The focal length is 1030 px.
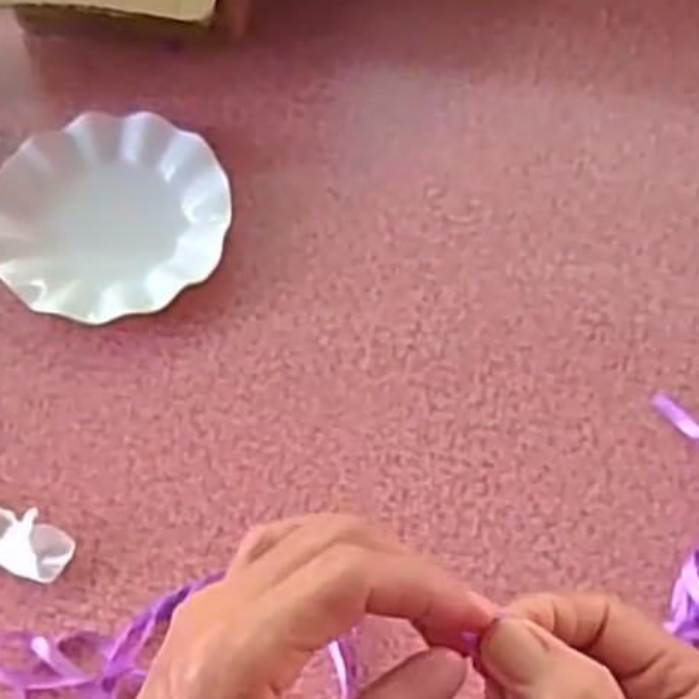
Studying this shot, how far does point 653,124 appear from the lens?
843mm

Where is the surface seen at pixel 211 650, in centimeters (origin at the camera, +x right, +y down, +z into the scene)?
(-3.6, 8.0, 26.6)

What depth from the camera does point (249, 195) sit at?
804 millimetres

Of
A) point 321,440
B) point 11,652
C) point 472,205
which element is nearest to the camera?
point 11,652

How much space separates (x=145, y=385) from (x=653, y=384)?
0.36m

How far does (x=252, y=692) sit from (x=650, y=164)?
25.80 inches

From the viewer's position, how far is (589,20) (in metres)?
0.89

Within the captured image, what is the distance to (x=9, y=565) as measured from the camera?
26.20 inches

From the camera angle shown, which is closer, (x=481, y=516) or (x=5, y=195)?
(x=481, y=516)

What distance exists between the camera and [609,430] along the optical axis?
2.370ft

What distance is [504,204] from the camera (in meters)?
0.81

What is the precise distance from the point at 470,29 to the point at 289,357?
1.098 ft

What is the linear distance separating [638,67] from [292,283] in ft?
1.11

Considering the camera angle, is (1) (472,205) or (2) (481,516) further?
(1) (472,205)

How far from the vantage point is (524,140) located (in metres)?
0.83

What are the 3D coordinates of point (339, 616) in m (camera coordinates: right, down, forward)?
(-0.003, 0.071, 0.272)

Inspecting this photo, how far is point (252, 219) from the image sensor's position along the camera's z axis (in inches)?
31.29

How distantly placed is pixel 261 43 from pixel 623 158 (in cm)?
30.5

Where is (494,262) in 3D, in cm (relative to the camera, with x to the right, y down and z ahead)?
(10.5, -6.3, 78.3)

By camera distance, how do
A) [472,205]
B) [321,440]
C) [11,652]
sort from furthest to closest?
[472,205] > [321,440] > [11,652]

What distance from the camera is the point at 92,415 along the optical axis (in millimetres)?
727

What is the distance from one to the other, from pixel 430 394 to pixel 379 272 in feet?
0.34
